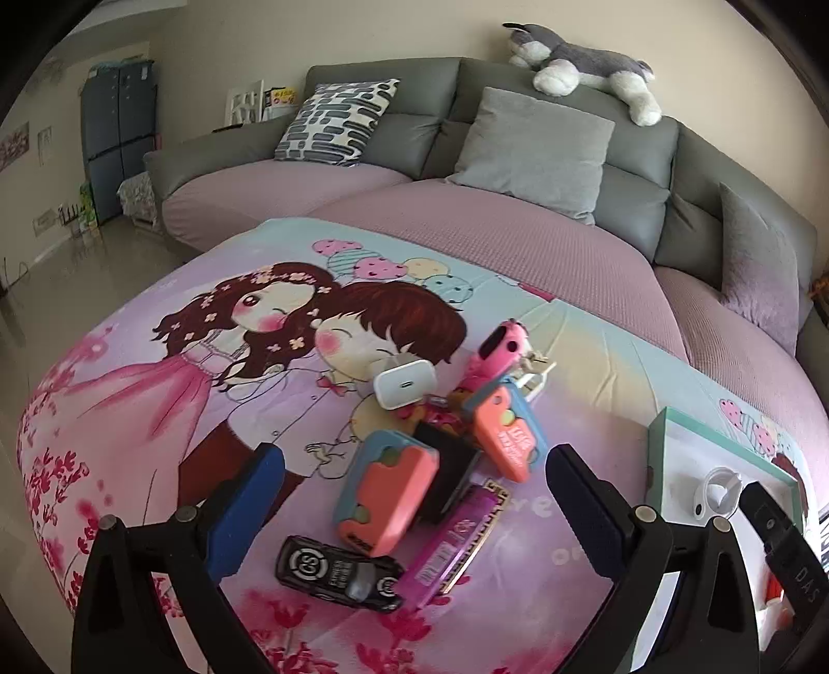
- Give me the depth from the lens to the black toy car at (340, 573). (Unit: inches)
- 5.1 in.
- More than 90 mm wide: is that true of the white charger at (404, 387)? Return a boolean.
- false
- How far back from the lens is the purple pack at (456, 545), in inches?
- It's roughly 5.8 in from the lens.
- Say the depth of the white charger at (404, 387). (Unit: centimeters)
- Its depth is about 21.7 cm.
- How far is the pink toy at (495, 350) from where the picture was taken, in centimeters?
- The depth is 22.2 cm.
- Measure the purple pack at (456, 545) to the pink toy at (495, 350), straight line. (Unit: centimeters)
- I'd say 13.3 cm.
